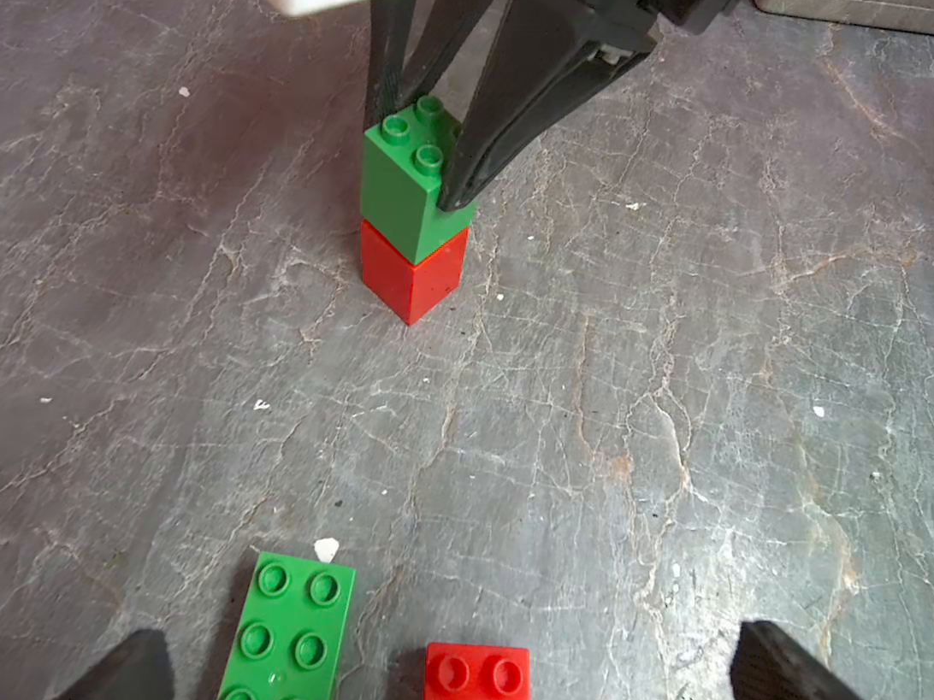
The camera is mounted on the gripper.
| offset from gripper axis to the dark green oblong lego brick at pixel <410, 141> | 1.4 centimeters left, 5.3 centimeters up |
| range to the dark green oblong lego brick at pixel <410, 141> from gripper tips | 14.8 centimeters |
